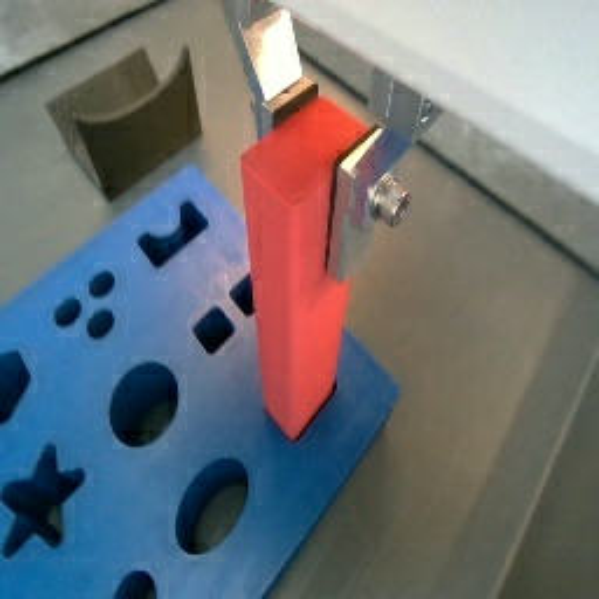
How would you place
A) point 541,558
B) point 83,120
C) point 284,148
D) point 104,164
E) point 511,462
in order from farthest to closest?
point 104,164, point 83,120, point 511,462, point 541,558, point 284,148

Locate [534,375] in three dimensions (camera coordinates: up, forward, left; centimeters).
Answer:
(-4.4, 29.2, -19.5)

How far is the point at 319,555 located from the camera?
0.775ft

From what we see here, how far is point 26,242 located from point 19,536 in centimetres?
22.4

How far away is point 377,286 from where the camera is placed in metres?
0.327

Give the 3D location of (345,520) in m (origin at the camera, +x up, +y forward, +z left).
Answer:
(-0.110, 0.245, -0.035)

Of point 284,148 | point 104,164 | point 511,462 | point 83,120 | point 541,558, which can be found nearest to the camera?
point 284,148

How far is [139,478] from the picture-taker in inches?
8.17

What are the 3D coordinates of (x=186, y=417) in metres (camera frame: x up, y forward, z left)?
(-0.053, 0.223, 0.065)

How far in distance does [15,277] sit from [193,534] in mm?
245

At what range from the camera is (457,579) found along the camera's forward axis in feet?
0.761

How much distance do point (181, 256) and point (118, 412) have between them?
0.308 feet

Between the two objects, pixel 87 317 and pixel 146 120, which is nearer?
pixel 87 317

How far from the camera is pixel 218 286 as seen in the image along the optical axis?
0.867 feet

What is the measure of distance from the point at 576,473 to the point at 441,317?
0.400 ft

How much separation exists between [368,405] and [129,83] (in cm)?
38.0

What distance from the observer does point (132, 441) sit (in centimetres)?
25.2

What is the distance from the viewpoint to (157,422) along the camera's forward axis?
0.266 m

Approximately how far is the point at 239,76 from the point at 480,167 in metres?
0.295

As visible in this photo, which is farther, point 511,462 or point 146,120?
point 146,120

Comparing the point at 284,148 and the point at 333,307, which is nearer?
the point at 284,148

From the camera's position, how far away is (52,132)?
16.22 inches

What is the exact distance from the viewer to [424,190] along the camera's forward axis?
1.242 ft
